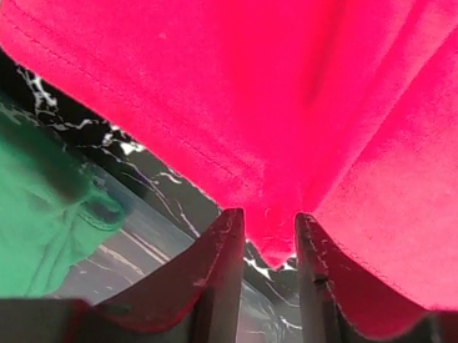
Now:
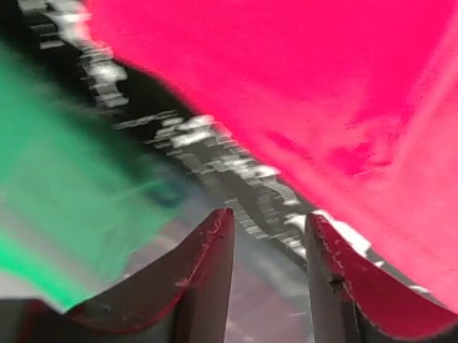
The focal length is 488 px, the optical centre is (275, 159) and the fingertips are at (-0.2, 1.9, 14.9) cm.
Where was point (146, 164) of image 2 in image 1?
[88, 171]
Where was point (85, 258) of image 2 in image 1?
[22, 271]
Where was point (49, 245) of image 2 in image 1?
out of view
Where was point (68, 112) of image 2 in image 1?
out of view
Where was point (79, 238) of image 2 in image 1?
[13, 250]
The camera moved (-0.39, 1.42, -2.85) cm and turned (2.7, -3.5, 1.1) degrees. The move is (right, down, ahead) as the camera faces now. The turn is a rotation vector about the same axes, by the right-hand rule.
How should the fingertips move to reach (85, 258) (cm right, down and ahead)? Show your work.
Same point in image 1: (22, 271)
Lens distortion: small
Without the rotation = (22, 271) rotated by (-2.7, 3.5, -1.1) degrees = (58, 296)
Disparity in y = 296 - 258 = 38 px
Pixels from centre = 296 - 159 = 137 px
Depth = (focal length * move down - pixels from centre * move ahead) / disparity = (488 * 1.42 - 137 * (-2.85)) / 38 = (692.96 - (-390.45)) / 38 = 1083.41 / 38 = 28.5 cm
Right of the camera = (x - centre x) * depth / focal length = (85 - 275) * 28.5 / 488 = -11.1 cm
Down from the camera = (y - centre y) * depth / focal length = (258 - 159) * 28.5 / 488 = 5.8 cm
Offset = (right, down, depth) - fingertips = (-11.1, 5.8, 28.5) - (-0.2, 1.9, 14.9) = (-10.9, 3.9, 13.6) cm
Between the fingers? no
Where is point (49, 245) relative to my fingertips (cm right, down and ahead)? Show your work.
Same point in image 1: out of view, so can't triangulate
Depth by eye ~ 28.9 cm
Right of the camera = (x - centre x) * depth / focal length = (49 - 275) * 28.9 / 488 = -13.4 cm
Down from the camera = (y - centre y) * depth / focal length = (245 - 159) * 28.9 / 488 = 5.1 cm
Offset = (right, down, depth) - fingertips = (-13.4, 5.1, 28.9) - (-0.2, 1.9, 14.9) = (-13.2, 3.2, 14.0) cm
Between the fingers? no
